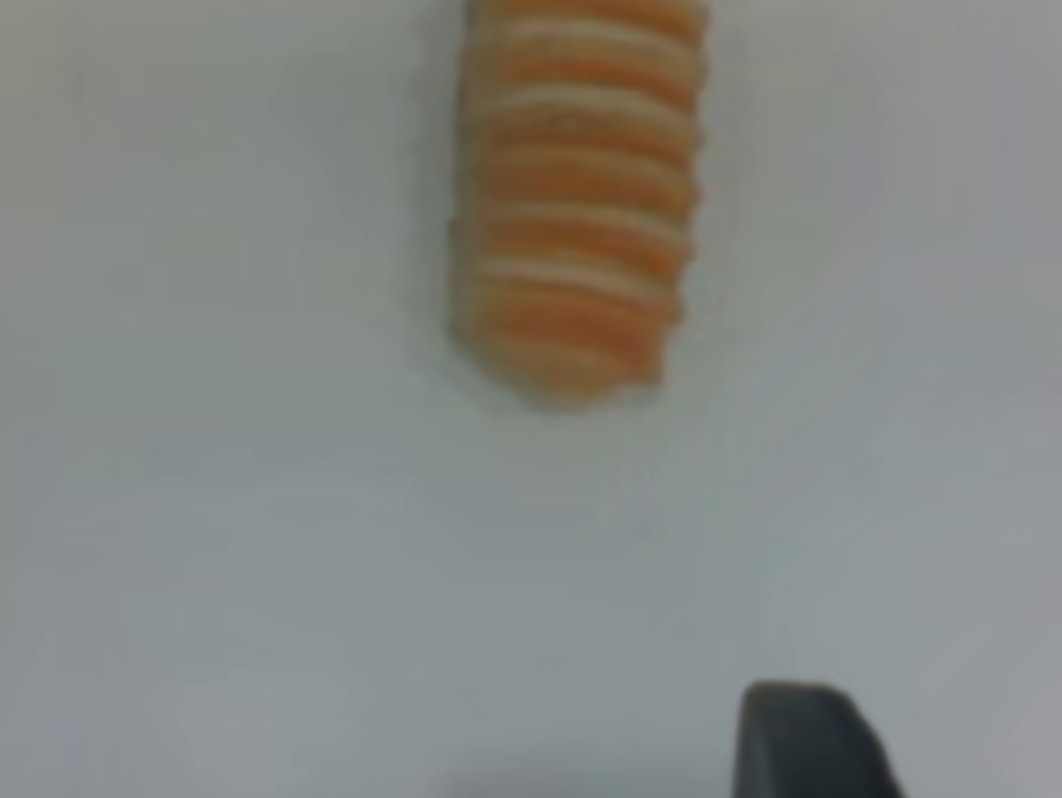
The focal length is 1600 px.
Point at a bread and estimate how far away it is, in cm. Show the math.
Location: (579, 128)
Edge pixels: (458, 119), (700, 135)
Span in the image = √((700 − 458)² + (135 − 119)²) = 243 px
True span ≈ 6.1 cm
Depth = focal length × true span ÷ span in the image = 1600 × 6.1 ÷ 243 = 40.2 cm
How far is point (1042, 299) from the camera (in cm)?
42.9
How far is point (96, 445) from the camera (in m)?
0.41
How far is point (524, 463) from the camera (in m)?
0.41
